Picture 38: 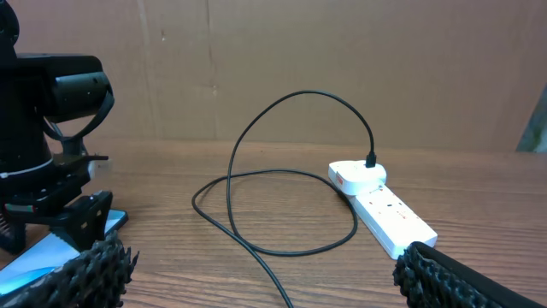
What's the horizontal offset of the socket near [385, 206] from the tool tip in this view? Right 15.1 centimeters.
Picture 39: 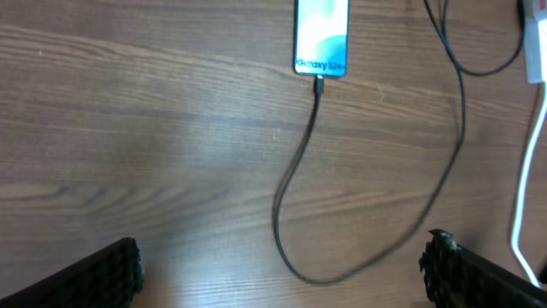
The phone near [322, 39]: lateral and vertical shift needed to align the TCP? Right 6.5 centimeters, then up 4.8 centimeters.
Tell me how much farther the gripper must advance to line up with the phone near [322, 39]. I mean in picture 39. Around 32.8 centimeters.
